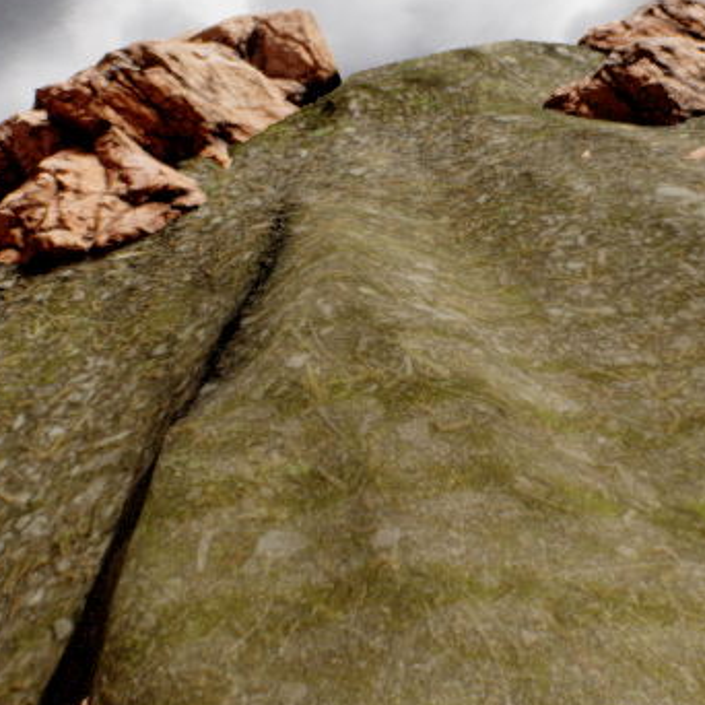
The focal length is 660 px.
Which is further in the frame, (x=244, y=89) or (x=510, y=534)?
(x=244, y=89)

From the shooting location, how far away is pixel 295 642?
48.4 feet

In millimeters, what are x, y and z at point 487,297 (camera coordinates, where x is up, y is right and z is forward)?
(2382, 5757, 27368)

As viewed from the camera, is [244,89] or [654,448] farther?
[244,89]

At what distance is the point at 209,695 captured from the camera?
47.2 feet

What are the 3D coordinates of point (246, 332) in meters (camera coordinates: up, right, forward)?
(0.97, -3.98, 27.15)

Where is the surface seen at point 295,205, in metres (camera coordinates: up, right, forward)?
(9.55, -3.45, 42.14)

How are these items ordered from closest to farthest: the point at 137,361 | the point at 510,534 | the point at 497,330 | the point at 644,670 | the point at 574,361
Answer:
1. the point at 644,670
2. the point at 510,534
3. the point at 574,361
4. the point at 497,330
5. the point at 137,361

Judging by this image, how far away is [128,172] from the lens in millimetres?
51361

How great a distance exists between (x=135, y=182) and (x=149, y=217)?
3363 millimetres

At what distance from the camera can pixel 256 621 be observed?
15480 millimetres

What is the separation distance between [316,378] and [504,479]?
695 cm

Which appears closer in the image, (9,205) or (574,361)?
(574,361)

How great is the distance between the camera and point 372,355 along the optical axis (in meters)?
21.7

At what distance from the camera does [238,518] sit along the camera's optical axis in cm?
1798

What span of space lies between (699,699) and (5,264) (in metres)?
50.1

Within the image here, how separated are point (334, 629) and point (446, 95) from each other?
48.5 metres

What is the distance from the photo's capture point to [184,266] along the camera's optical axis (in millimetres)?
42752

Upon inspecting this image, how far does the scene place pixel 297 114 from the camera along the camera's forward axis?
57651 millimetres

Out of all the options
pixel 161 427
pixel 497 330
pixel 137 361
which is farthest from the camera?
pixel 137 361

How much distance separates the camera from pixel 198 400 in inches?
920

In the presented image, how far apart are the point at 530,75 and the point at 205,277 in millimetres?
37274

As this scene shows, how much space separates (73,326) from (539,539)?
110 ft
